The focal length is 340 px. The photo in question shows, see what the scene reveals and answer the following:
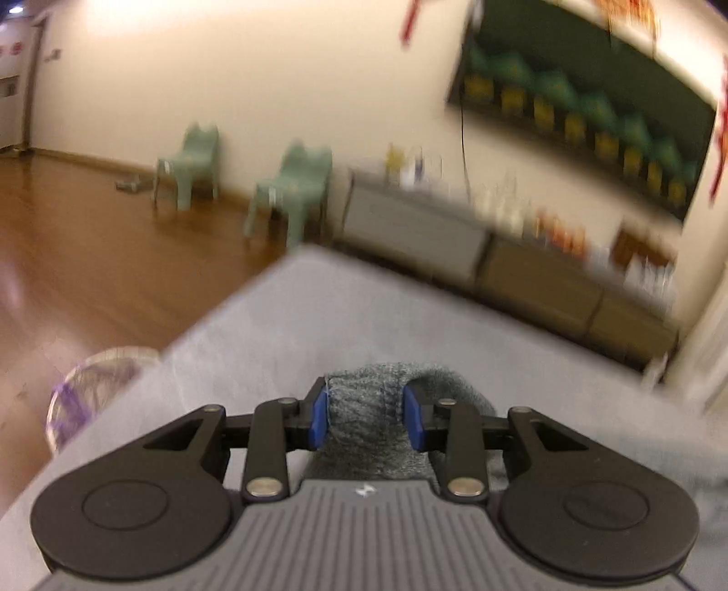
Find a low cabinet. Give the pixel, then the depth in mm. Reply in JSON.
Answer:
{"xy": [500, 254], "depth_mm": 1420}

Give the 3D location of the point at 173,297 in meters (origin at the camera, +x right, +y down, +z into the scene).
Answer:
(-0.703, -0.047, 1.118)

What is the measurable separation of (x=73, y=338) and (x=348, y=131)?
1.713 metres

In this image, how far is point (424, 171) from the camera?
1752mm

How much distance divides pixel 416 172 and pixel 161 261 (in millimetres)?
1291

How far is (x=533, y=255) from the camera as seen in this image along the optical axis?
137.2cm

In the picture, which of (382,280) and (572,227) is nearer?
(382,280)

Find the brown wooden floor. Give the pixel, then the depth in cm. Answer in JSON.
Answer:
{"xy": [91, 254], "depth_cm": 118.0}

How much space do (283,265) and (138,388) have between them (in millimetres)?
322

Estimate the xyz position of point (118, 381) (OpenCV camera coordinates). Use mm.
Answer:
(-413, 120, 456)

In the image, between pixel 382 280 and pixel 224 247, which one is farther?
pixel 224 247

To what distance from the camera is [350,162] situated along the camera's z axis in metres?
1.869

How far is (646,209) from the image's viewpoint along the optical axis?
1.397 metres

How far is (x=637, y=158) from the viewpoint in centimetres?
122.2

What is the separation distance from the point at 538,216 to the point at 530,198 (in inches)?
4.30

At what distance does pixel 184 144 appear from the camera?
6.610 feet

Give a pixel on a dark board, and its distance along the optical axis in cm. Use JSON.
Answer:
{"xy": [582, 100], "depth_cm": 120.8}

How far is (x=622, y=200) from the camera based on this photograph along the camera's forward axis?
4.725ft

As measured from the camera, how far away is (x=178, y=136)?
6.857 ft

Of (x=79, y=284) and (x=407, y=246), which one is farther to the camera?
(x=407, y=246)
